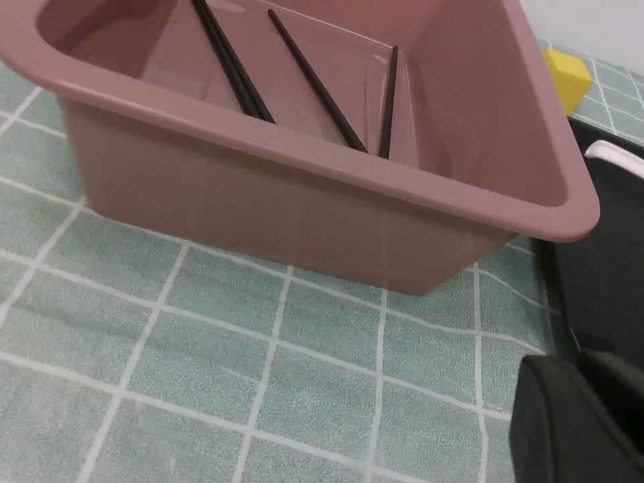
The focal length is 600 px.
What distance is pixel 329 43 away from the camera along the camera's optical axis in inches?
17.31

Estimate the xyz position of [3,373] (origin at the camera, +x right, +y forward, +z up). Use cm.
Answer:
(-10.6, 20.5, -4.4)

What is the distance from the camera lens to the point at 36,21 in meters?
0.197

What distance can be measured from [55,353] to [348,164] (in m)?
0.122

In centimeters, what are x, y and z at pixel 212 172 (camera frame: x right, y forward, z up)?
(-4.0, 22.3, 2.5)

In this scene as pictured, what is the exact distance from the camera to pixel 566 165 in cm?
25.4

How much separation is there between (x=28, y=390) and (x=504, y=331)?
21.2 cm

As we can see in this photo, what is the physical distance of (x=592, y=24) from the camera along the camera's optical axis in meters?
0.602

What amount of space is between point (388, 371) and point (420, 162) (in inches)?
6.35

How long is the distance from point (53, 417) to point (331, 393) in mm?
101

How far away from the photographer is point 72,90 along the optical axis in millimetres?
183

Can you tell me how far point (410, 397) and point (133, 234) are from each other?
5.40 inches

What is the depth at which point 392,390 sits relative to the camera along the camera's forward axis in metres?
0.254

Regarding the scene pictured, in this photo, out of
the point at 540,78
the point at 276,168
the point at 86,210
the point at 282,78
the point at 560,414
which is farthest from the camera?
the point at 282,78

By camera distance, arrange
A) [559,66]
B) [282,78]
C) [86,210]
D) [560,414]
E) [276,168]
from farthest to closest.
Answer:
[559,66], [282,78], [86,210], [276,168], [560,414]

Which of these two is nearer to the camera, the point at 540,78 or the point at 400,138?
the point at 540,78

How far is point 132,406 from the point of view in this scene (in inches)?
8.36

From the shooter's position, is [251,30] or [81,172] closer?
[81,172]

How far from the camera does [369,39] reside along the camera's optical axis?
1.525 ft

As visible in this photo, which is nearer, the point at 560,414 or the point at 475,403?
the point at 560,414

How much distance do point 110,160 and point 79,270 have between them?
0.157ft

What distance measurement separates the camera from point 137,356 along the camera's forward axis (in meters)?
0.225

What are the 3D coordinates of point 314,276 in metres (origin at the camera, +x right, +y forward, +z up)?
(-0.004, 0.281, -0.016)
